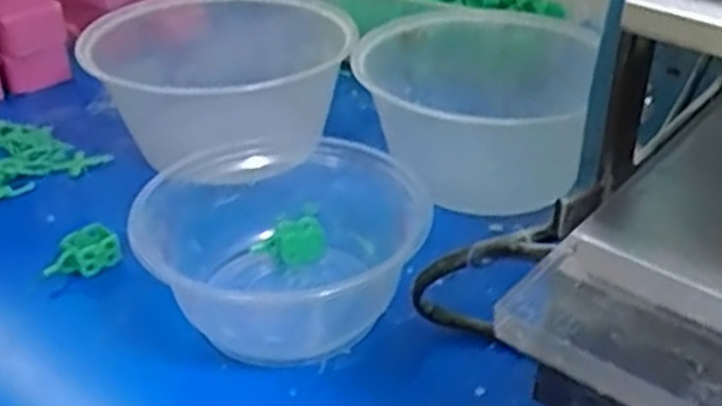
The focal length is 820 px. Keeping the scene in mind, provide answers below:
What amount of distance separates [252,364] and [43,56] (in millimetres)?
338

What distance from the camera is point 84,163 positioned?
0.53 meters

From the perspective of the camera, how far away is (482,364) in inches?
15.08

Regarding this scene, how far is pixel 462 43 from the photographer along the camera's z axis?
56.4 cm

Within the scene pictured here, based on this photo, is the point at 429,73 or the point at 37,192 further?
the point at 429,73

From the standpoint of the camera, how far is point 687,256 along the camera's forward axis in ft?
0.67

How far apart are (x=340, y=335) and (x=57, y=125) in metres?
0.30

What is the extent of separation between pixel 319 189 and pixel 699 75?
0.831 ft

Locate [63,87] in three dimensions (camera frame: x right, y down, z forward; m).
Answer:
(-0.217, -0.085, 0.620)

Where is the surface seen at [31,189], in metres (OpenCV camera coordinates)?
(-0.197, -0.008, 0.511)

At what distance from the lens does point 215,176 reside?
43.3 cm

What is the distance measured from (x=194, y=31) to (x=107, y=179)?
146 millimetres

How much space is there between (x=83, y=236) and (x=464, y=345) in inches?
8.12

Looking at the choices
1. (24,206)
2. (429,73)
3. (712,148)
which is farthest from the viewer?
(429,73)

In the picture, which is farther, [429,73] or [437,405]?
[429,73]

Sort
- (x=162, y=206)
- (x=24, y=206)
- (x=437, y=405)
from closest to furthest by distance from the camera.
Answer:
(x=437, y=405)
(x=162, y=206)
(x=24, y=206)

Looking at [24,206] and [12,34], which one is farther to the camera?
[12,34]

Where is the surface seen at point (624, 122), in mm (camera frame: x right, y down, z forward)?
(69, -21, 207)

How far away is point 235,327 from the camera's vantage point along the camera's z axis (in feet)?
1.23

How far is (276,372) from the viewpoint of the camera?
0.38 m

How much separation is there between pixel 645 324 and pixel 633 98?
5.9 cm

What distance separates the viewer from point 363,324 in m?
0.39

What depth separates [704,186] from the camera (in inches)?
8.98
